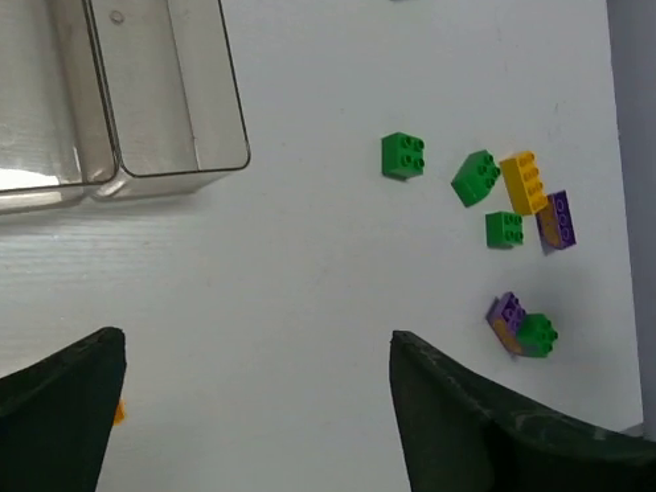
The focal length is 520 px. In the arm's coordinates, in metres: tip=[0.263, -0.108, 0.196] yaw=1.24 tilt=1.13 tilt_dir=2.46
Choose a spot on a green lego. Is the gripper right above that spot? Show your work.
Green lego: at (402, 148)
Spot straight below the gripper: (75, 345)
Error right in the image ≈ 0.249 m
Error up in the image ≈ 0.168 m
Image right, in the arm's axes = (cos(yaw), sin(yaw)) = (cos(1.24), sin(1.24)) = (0.325, 0.946)
Image up, in the arm's axes = (-sin(yaw), cos(yaw)) = (-0.946, 0.325)
Move = error right × image right + error up × image up = 0.249 × (0.325, 0.946) + 0.168 × (-0.946, 0.325) = (-0.078, 0.290) m
New position = tip + move = (0.263, -0.108) + (-0.078, 0.290) = (0.185, 0.182) m
Distance to move = √((-0.078)² + 0.290²) = 0.300 m
Lined up (within 0.02 m)? 0.300 ≥ 0.02, so no
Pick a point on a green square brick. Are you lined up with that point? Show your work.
Green square brick: at (504, 225)
Spot straight below the gripper: (75, 345)
Error right in the image ≈ 0.397 m
Error up in the image ≈ 0.124 m
Image right, in the arm's axes = (cos(yaw), sin(yaw)) = (cos(1.24), sin(1.24)) = (0.325, 0.946)
Image up, in the arm's axes = (-sin(yaw), cos(yaw)) = (-0.946, 0.325)
Move = error right × image right + error up × image up = 0.397 × (0.325, 0.946) + 0.124 × (-0.946, 0.325) = (0.012, 0.416) m
New position = tip + move = (0.263, -0.108) + (0.012, 0.416) = (0.275, 0.308) m
Distance to move = √(0.012² + 0.416²) = 0.416 m
Lined up (within 0.02 m)? 0.416 ≥ 0.02, so no
